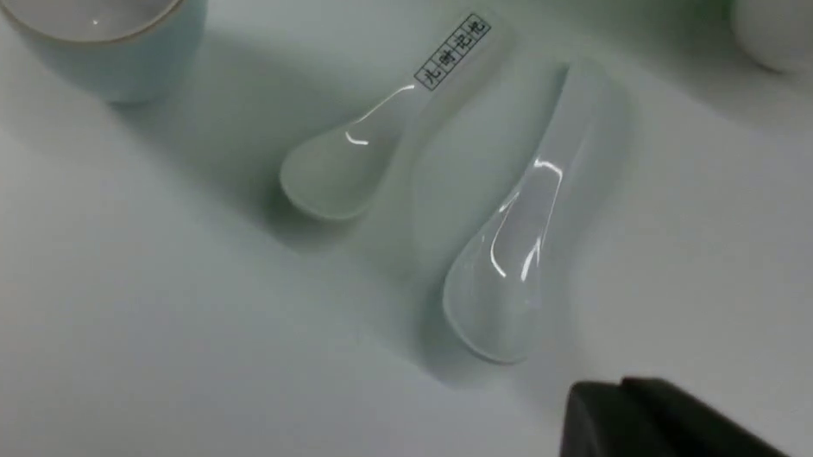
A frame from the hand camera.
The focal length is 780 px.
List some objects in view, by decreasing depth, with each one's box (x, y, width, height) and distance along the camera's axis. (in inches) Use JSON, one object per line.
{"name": "white ceramic spoon", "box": [280, 8, 233, 213], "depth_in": 12.5}
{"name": "white ceramic spoon", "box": [444, 60, 176, 304], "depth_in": 12.5}

